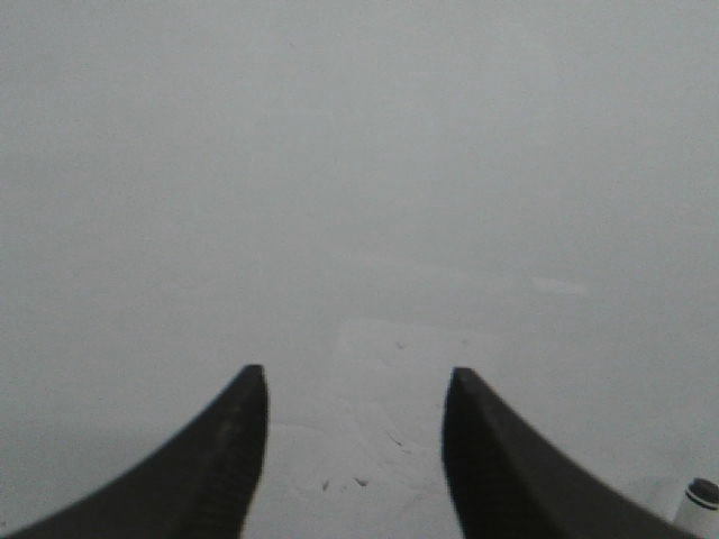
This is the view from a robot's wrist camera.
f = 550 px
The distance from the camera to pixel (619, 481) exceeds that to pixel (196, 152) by 1.6 in.
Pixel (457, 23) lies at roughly 10.3 in from the camera.
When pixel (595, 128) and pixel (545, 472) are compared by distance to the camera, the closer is pixel (545, 472).
